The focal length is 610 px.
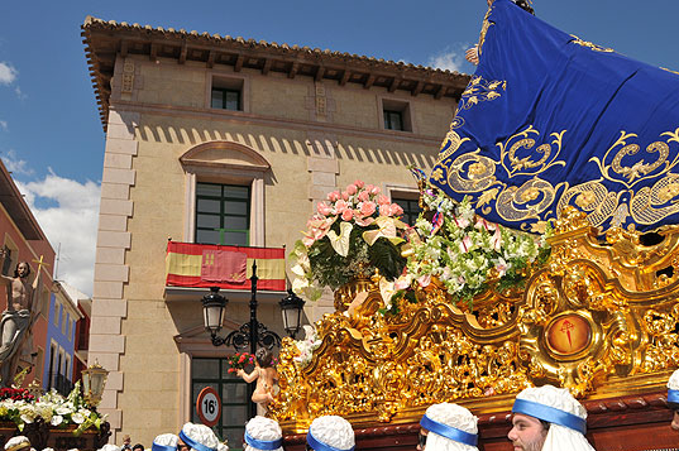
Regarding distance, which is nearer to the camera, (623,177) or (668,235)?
(668,235)

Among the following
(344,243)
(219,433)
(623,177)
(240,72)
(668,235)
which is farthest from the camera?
(240,72)

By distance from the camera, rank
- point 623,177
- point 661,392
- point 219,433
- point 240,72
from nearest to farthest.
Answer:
point 661,392, point 623,177, point 219,433, point 240,72

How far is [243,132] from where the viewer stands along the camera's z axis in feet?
57.2

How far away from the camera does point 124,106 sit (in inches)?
647

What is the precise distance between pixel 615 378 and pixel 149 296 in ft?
45.4

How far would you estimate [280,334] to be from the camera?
15734 millimetres

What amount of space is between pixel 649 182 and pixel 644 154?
20 centimetres

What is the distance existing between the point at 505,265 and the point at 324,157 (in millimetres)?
14879

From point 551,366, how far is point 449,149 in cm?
207

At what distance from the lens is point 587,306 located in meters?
2.75

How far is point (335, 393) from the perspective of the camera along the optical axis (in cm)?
407

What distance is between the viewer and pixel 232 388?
1536 cm

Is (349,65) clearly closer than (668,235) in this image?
No

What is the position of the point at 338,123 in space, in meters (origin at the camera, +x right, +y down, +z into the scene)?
(-0.04, -3.11, 18.48)

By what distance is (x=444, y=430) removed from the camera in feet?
8.89

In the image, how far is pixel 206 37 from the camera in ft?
56.1

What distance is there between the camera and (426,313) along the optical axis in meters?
3.48

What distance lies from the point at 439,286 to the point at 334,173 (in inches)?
566

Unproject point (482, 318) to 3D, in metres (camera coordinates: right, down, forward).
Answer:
(0.78, 0.51, 3.33)

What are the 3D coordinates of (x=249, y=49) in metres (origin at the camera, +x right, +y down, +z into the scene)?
(-2.60, -5.09, 17.60)

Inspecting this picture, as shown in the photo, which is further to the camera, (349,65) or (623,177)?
(349,65)

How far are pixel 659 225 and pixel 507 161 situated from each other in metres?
1.20
